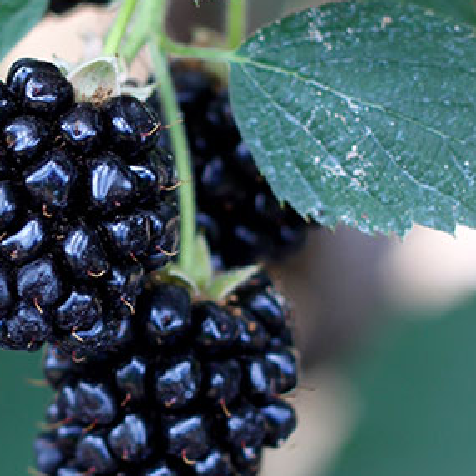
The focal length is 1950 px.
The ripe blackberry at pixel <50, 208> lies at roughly 7 inches from the camera.
